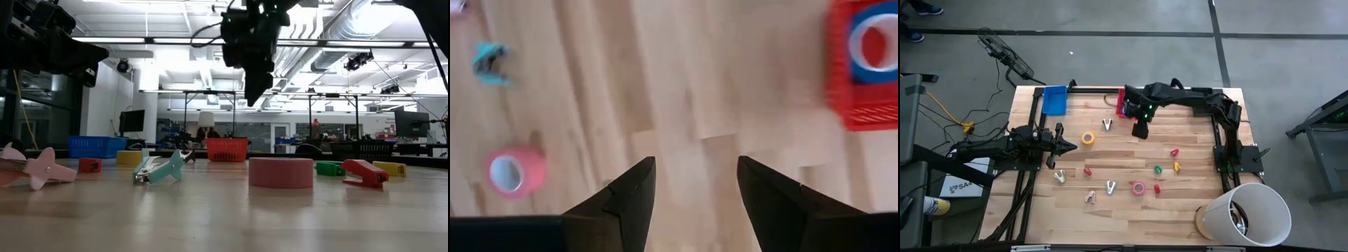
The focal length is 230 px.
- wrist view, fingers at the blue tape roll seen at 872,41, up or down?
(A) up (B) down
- A
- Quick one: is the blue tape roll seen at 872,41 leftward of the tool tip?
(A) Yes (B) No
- B
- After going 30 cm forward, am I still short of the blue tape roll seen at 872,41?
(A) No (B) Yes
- A
